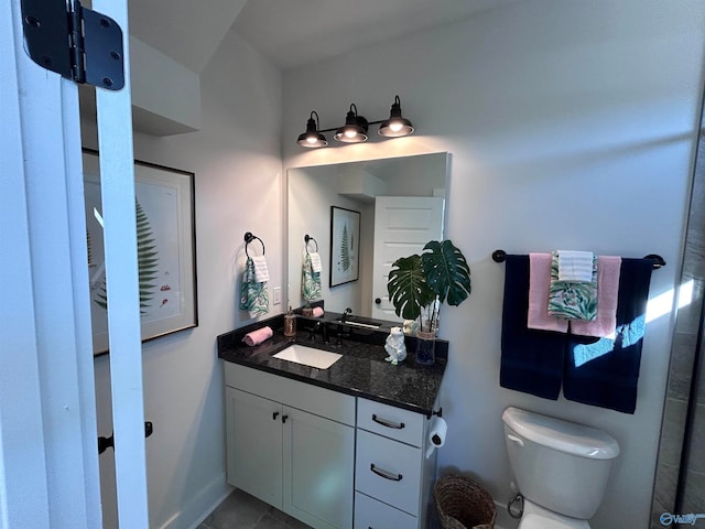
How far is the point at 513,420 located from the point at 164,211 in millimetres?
1919

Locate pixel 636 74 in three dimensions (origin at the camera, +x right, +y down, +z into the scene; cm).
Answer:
(122, -82, 127)

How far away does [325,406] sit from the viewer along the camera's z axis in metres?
1.42

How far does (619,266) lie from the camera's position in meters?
1.27

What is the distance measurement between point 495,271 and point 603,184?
0.60 m

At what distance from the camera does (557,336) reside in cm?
139

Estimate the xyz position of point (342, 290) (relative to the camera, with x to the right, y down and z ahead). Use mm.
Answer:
(-72, 177, 2027)

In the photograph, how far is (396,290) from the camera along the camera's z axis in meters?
1.62

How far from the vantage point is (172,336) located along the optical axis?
144 cm

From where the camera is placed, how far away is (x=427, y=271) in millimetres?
1489

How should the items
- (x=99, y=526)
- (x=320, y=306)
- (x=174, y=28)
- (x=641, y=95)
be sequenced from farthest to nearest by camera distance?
(x=320, y=306), (x=641, y=95), (x=174, y=28), (x=99, y=526)

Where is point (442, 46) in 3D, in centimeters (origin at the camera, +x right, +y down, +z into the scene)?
(48, -116, 158)

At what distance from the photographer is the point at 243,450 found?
1.70 m

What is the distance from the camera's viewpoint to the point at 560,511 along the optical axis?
1.31 meters

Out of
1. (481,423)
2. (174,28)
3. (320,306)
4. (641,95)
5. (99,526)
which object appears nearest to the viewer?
(99,526)

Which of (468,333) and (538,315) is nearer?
(538,315)

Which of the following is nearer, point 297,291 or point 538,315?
point 538,315

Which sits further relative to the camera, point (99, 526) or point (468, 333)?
point (468, 333)

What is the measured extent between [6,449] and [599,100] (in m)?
2.03

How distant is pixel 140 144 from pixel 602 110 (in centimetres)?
202

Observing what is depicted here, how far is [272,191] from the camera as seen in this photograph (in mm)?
1997

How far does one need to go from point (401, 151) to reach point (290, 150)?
31.3 inches

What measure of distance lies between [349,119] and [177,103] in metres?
0.92
